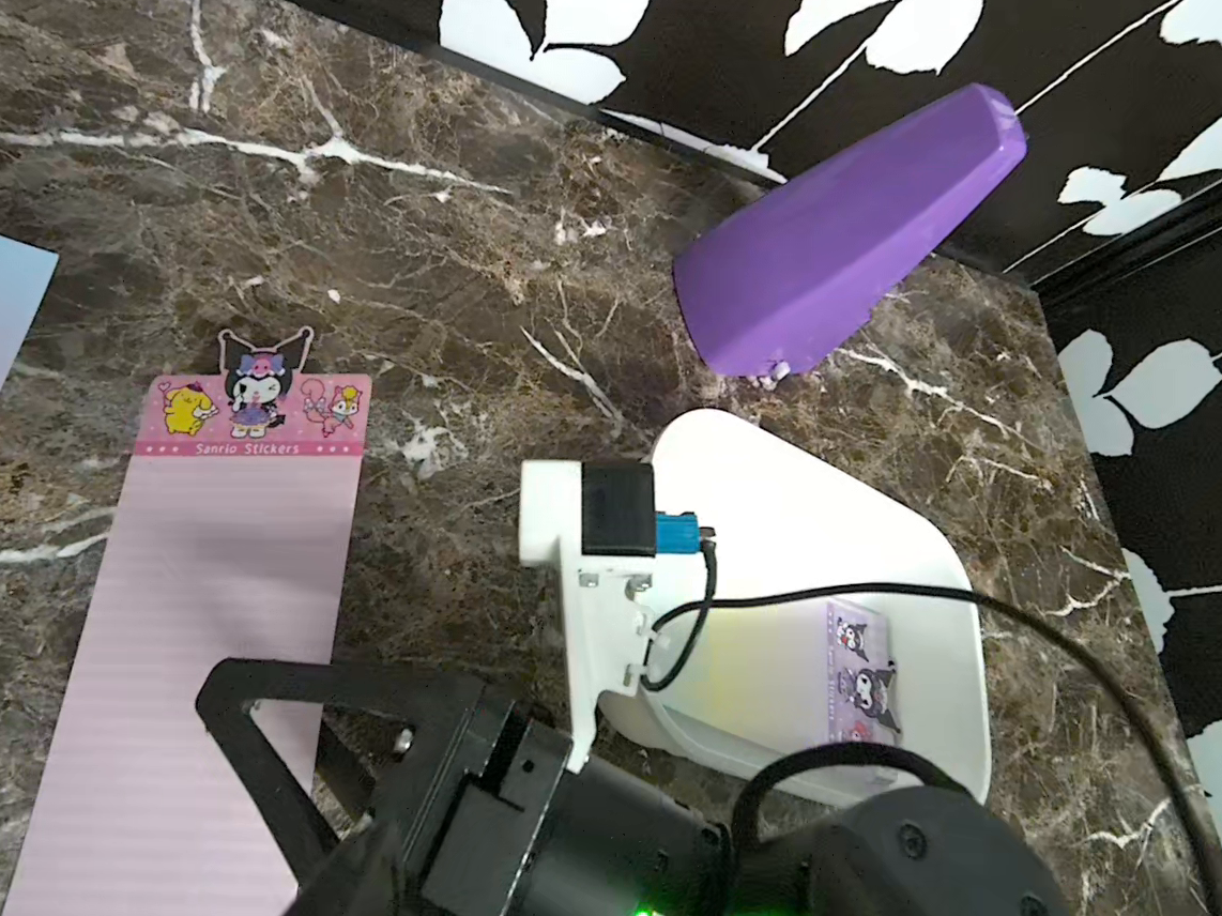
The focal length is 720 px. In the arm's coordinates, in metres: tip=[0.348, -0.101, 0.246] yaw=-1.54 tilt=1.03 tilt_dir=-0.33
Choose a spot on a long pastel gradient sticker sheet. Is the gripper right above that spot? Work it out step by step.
Long pastel gradient sticker sheet: at (153, 888)
Where the gripper would land: (278, 837)
Offset right in the image ≈ -0.038 m
Offset up in the image ≈ -0.015 m
Image right, in the arm's axes = (cos(yaw), sin(yaw)) = (cos(-1.54), sin(-1.54)) = (0.031, -1.000)
Image up, in the arm's axes = (-sin(yaw), cos(yaw)) = (1.000, 0.031)
Move = offset right · image right + offset up · image up = -0.038 · (0.031, -1.000) + (-0.015) · (1.000, 0.031) = (-0.016, 0.038) m
Goal = tip + move = (0.348, -0.101) + (-0.016, 0.038) = (0.332, -0.063) m
Distance to move = √((-0.016)² + 0.038²) = 0.041 m
Lined up (within 0.02 m)? 0.041 ≥ 0.02, so no
